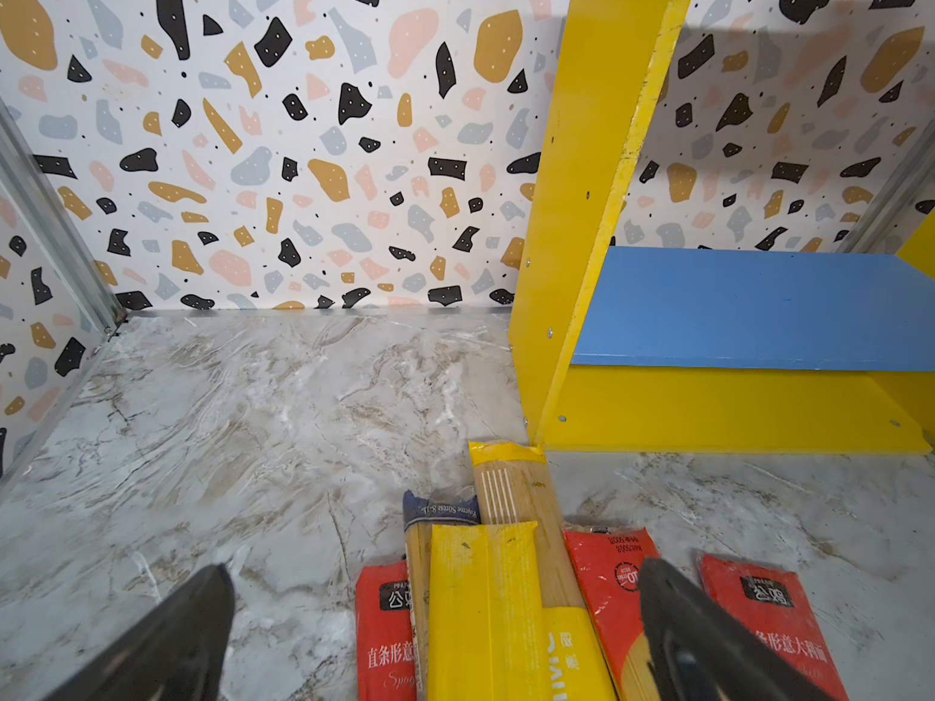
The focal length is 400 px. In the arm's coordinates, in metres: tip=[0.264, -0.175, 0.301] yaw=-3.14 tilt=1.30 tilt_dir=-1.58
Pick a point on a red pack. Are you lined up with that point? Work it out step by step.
Red pack: pixel (387, 677)
Going straight down, the gripper lands: below the picture
Error right in the picture ~ -0.020 m
Error up in the picture ~ 0.041 m
Picture right, in the arm's axes = (cos(yaw), sin(yaw)) = (cos(-3.14), sin(-3.14)) = (-1.000, -0.002)
Picture up, in the arm's axes = (-sin(yaw), cos(yaw)) = (0.002, -1.000)
Move = error right * picture right + error up * picture up = -0.020 * (-1.000, -0.002) + 0.041 * (0.002, -1.000) = (0.020, -0.041) m
Goal = tip + move = (0.264, -0.175) + (0.020, -0.041) = (0.284, -0.216) m
Distance to move = sqrt(0.020**2 + (-0.041)**2) = 0.046 m
Lined up (within 0.02 m)? 0.046 >= 0.02, so no
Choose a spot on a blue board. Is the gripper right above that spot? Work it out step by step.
Blue board: pixel (684, 308)
Going straight down, the gripper lands: below the picture
Error right in the picture ~ 0.277 m
Error up in the picture ~ 0.321 m
Picture right, in the arm's axes = (cos(yaw), sin(yaw)) = (cos(-3.14), sin(-3.14)) = (-1.000, -0.002)
Picture up, in the arm's axes = (-sin(yaw), cos(yaw)) = (0.002, -1.000)
Move = error right * picture right + error up * picture up = 0.277 * (-1.000, -0.002) + 0.321 * (0.002, -1.000) = (-0.276, -0.322) m
Goal = tip + move = (0.264, -0.175) + (-0.276, -0.322) = (-0.012, -0.497) m
Distance to move = sqrt((-0.276)**2 + (-0.322)**2) = 0.424 m
Lined up (within 0.02 m)? 0.424 >= 0.02, so no
